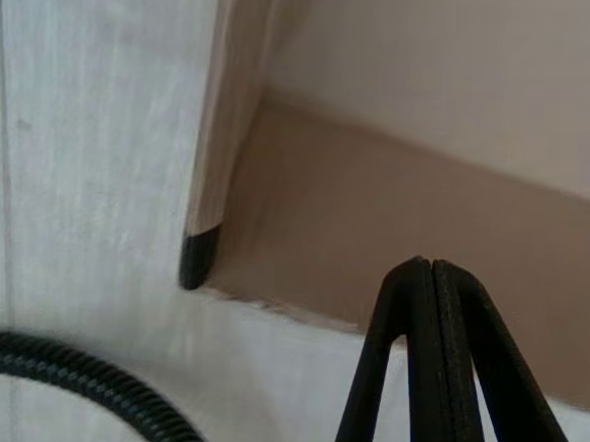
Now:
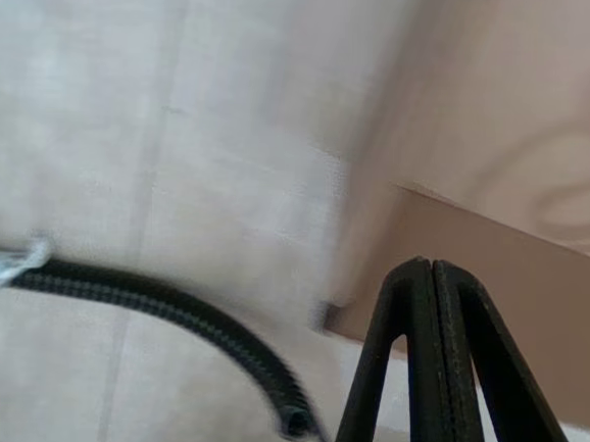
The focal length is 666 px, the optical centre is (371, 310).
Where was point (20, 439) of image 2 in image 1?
out of view
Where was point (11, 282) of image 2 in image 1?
out of view
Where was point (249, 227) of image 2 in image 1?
[139, 262]
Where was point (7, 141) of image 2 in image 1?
out of view
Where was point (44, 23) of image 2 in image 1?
out of view
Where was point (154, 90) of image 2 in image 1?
out of view
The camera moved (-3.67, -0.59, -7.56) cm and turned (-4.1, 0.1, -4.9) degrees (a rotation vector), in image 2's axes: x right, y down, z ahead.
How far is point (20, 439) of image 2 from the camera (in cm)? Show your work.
In image 1: out of view, so can't triangulate
Estimated depth ≈ 56.0 cm
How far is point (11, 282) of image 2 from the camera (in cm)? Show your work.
In image 1: out of view, so can't triangulate
Estimated depth ≈ 40.9 cm
